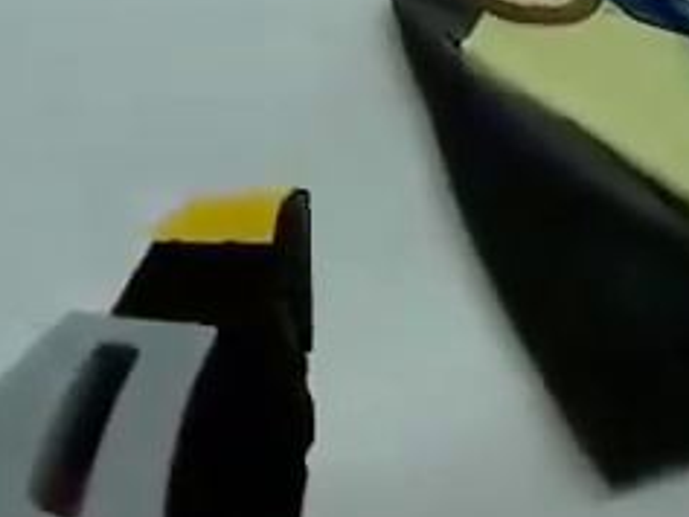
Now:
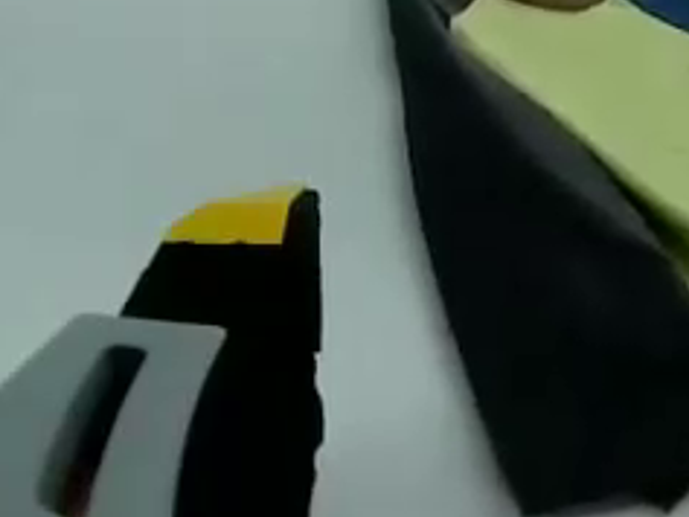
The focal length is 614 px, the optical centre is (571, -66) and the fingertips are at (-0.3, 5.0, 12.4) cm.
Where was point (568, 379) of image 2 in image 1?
[624, 351]
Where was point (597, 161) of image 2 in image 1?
[614, 156]
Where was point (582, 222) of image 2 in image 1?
[609, 210]
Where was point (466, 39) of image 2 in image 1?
[477, 59]
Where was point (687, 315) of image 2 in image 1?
out of view
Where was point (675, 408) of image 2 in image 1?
out of view
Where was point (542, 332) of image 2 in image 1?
[592, 312]
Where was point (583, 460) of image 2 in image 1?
[650, 422]
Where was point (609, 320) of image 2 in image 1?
[651, 296]
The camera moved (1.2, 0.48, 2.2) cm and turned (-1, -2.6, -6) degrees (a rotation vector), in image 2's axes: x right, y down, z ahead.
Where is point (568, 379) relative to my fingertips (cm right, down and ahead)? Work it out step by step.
Match in image 1: (624, 351)
Lens distortion: large, but it mostly cancels out here
Corrected for the turn = (624, 351) rotated by (1, 2.6, 6) degrees = (608, 342)
Parallax in x = 608 - 568 = 40 px
Pixels from centre = 608 - 571 = 37 px
Depth = (focal length · move right - pixels from centre · move ahead) / parallax = (614 · 1.2 - 37 · 2.2) / 40 = (736.8 - 81.4) / 40 = 655.4 / 40 = 16.4 cm
Right of the camera ≈ -0.1 cm
Down from the camera ≈ 14.8 cm
Offset = (right, down, depth) - fingertips = (-0.1, 14.8, 16.4) - (-0.3, 5.0, 12.4) = (0.2, 9.8, 4.0) cm
Between the fingers? no
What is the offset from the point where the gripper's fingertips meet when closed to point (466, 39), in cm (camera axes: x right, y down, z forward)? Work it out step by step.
Match in image 1: (477, 59)
Lens distortion: small
Corrected for the turn = (477, 59) rotated by (1, 2.6, 6) degrees = (494, 38)
Parallax in x = 494 - 466 = 28 px
Pixels from centre = 494 - 571 = -77 px
Depth = (focal length · move right - pixels from centre · move ahead) / parallax = (614 · 1.2 - (-77) · 2.2) / 28 = (736.8 - (-169.4)) / 28 = 906.2 / 28 = 32.4 cm
Right of the camera = (x - centre x) · depth / focal length = (466 - 571) · 32.4 / 614 = -5.5 cm
Down from the camera = (y - centre y) · depth / focal length = (39 - (-66)) · 32.4 / 614 = 5.5 cm
Offset = (right, down, depth) - fingertips = (-5.5, 5.5, 32.4) - (-0.3, 5.0, 12.4) = (-5.2, 0.5, 20.0) cm
Between the fingers? no
